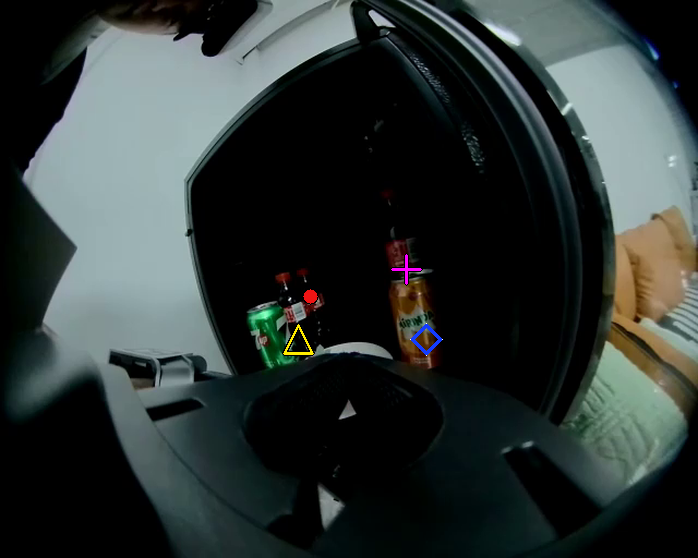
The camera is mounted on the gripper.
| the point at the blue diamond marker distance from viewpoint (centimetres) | 15.5 |
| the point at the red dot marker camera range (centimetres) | 32.1 |
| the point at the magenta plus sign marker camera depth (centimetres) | 20.9 |
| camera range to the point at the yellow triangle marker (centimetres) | 26.8 |
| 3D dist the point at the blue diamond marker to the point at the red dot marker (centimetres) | 23.1 |
